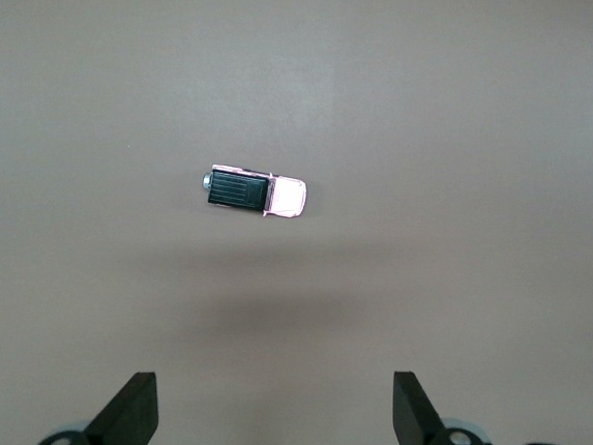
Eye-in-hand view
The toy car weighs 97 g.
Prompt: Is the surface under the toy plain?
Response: Yes, it's plain

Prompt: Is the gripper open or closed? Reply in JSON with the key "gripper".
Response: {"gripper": "open"}

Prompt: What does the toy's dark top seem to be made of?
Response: Plastic, it seems

Prompt: What distance is there between the surface at column 573, row 178 and the pink jeep toy at column 254, row 193? Tell me briefly.
Response: Approximately 45.1 centimetres.

Prompt: Checking: how far is the surface at column 81, row 71 from my camera right now? Tell me briefly.
Response: Roughly 51.1 centimetres.

Prompt: Range to the pink jeep toy at column 254, row 193? Tell me briefly.
Response: 48.9 centimetres.

Prompt: camera to the surface at column 5, row 30 distance pls
Tell me briefly.
Response: 50.0 centimetres or so.

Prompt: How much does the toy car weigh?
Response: 97 g

